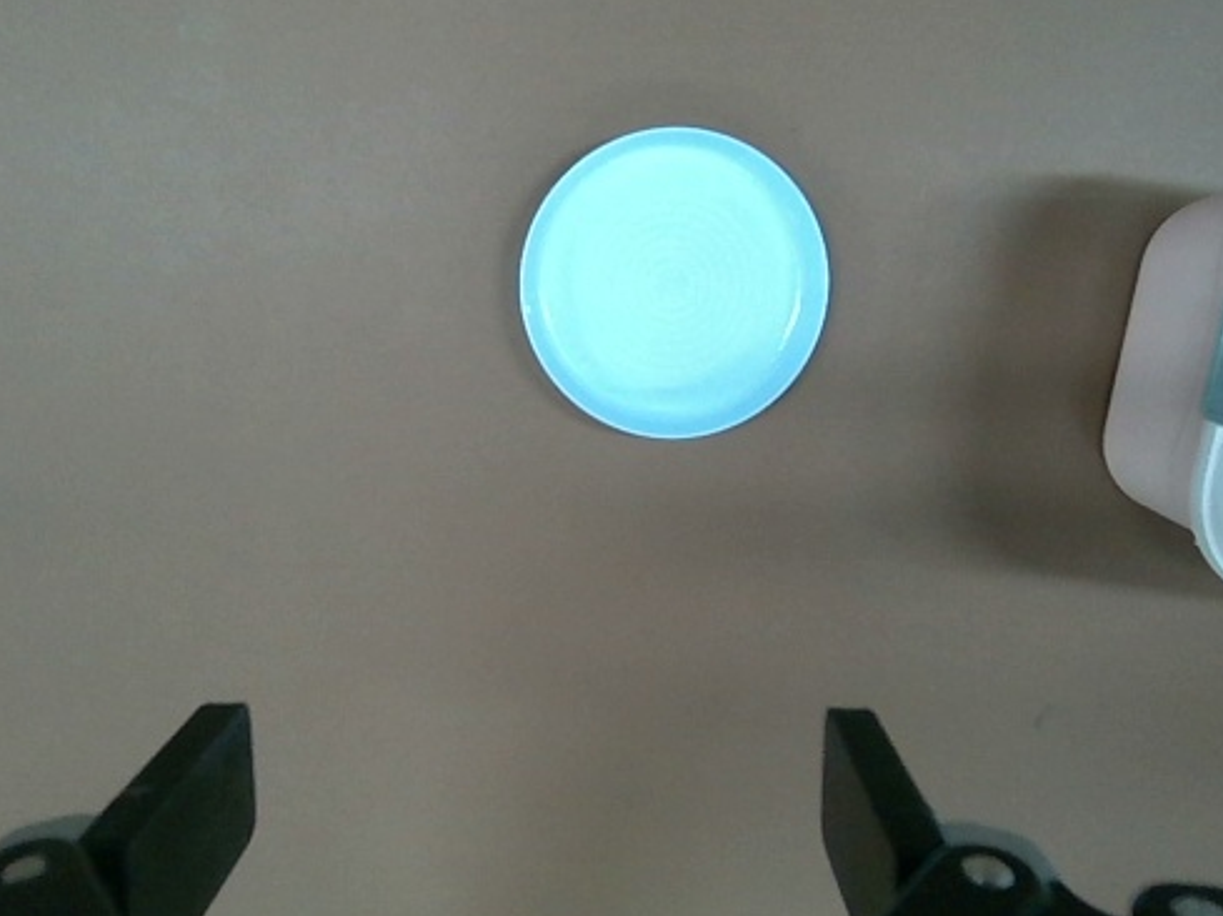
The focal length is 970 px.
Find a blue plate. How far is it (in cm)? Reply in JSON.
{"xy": [676, 261], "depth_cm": 59.3}
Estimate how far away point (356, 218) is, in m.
0.588
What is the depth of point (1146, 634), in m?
0.642
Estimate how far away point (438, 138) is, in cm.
58.4
